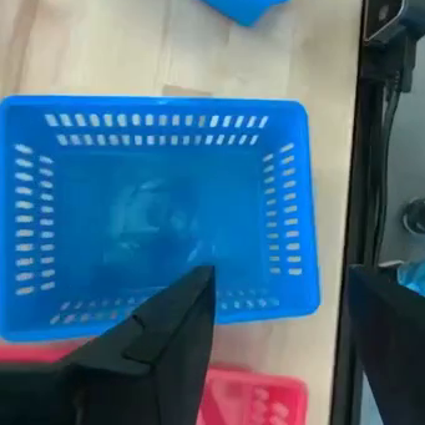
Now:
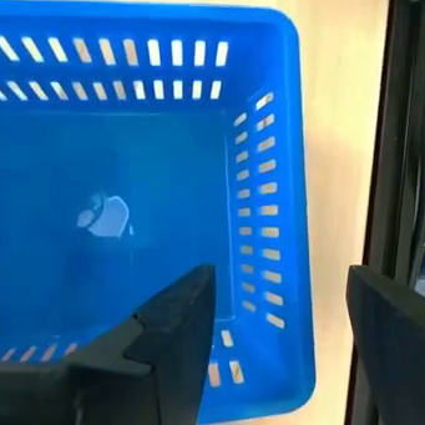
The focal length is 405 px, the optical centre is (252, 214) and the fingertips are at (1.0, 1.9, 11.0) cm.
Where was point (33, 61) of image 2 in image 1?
[145, 125]
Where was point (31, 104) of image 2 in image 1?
[141, 147]
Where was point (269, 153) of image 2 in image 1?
[290, 177]
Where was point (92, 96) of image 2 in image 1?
[179, 143]
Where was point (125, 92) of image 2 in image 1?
[199, 141]
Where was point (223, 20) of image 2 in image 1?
[261, 106]
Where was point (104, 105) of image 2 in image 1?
[184, 147]
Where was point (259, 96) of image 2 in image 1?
[283, 144]
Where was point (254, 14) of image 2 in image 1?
[280, 103]
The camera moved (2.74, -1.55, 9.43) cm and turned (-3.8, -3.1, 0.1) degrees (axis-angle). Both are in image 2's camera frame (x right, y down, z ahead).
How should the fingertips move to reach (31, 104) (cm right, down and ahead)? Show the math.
Match in image 1: (141, 147)
Lens distortion: small
Corrected for the turn = (141, 147) rotated by (3.8, 3.1, -0.1) degrees = (163, 120)
Disparity in x = 163 - 31 = 132 px
Pixels from centre = 163 - 252 = -89 px
Depth = (focal length * move right - pixels from centre * move ahead) / disparity = (405 * 2.74 - (-89) * 9.43) / 132 = (1109.7 - (-839.27)) / 132 = 1948.97 / 132 = 14.8 cm
Right of the camera = (x - centre x) * depth / focal length = (31 - 252) * 14.8 / 405 = -8.1 cm
Down from the camera = (y - centre y) * depth / focal length = (104 - 214) * 14.8 / 405 = -4.0 cm
Offset = (right, down, depth) - fingertips = (-8.1, -4.0, 14.8) - (1.0, 1.9, 11.0) = (-9.1, -5.9, 3.8) cm
Would the fingertips close on that exact spot? no
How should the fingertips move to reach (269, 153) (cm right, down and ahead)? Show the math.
Match in image 1: (290, 177)
Lens distortion: small
Corrected for the turn = (290, 177) rotated by (3.8, 3.1, -0.1) degrees = (313, 149)
Disparity in x = 313 - 269 = 44 px
Pixels from centre = 313 - 252 = 61 px
Depth = (focal length * move right - pixels from centre * move ahead) / disparity = (405 * 2.74 - 61 * 9.43) / 44 = (1109.7 - 575.23) / 44 = 534.47 / 44 = 12.1 cm
Right of the camera = (x - centre x) * depth / focal length = (269 - 252) * 12.1 / 405 = 0.5 cm
Down from the camera = (y - centre y) * depth / focal length = (153 - 214) * 12.1 / 405 = -1.8 cm
Offset = (right, down, depth) - fingertips = (0.5, -1.8, 12.1) - (1.0, 1.9, 11.0) = (-0.5, -3.7, 1.1) cm
Would the fingertips close on that exact spot? no
